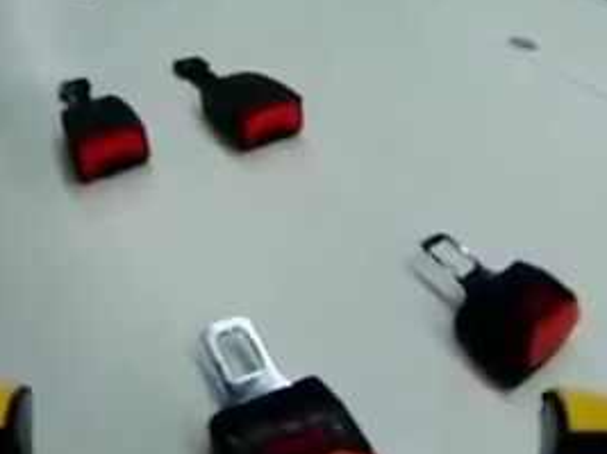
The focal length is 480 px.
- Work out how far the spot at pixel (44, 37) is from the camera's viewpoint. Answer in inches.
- 18.1 inches
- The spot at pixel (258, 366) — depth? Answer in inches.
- 7.7 inches
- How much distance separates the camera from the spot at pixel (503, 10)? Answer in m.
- 0.612 metres
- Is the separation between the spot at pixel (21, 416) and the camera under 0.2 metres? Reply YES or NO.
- YES
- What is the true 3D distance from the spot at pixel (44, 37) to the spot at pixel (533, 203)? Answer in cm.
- 51.6 centimetres
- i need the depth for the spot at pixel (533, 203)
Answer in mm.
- 286 millimetres
